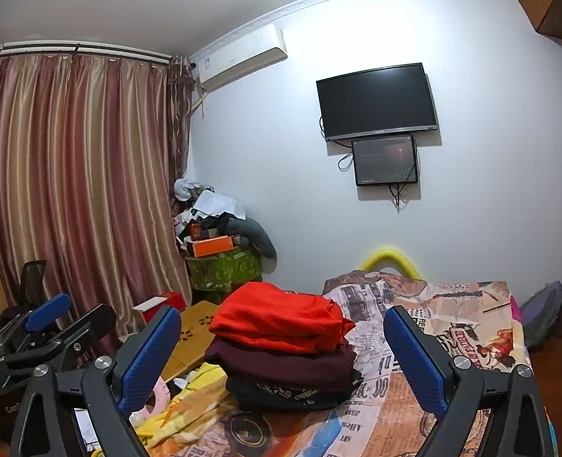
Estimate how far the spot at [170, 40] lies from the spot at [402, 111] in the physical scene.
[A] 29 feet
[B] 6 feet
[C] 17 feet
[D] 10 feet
B
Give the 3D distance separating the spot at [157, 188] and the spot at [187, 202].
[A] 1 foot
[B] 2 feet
A
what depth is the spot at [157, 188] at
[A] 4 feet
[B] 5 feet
B
